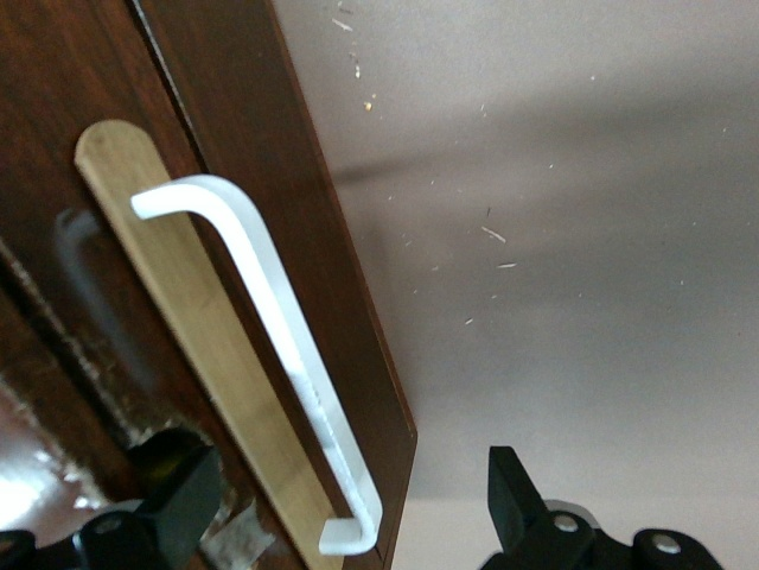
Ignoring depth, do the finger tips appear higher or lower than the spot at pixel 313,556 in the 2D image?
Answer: higher
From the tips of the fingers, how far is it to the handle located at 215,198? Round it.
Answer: about 10 cm
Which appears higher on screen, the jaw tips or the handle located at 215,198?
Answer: the handle located at 215,198
